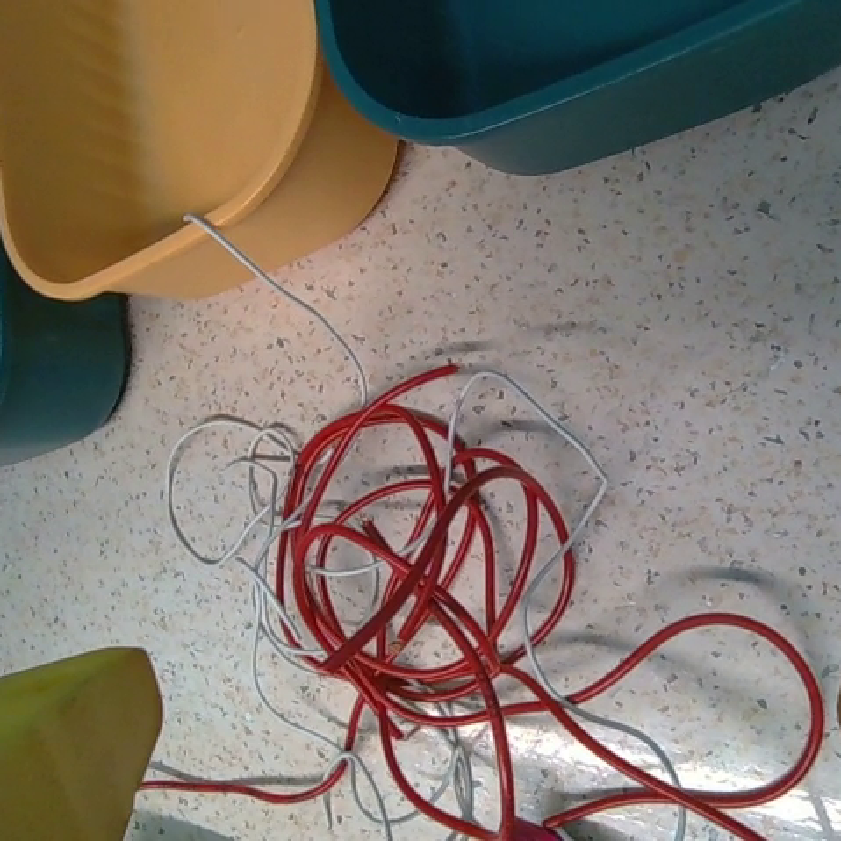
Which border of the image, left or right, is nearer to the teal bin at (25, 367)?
left
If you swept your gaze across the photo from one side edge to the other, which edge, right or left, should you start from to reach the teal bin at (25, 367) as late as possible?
right
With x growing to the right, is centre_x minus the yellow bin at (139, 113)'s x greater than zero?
yes
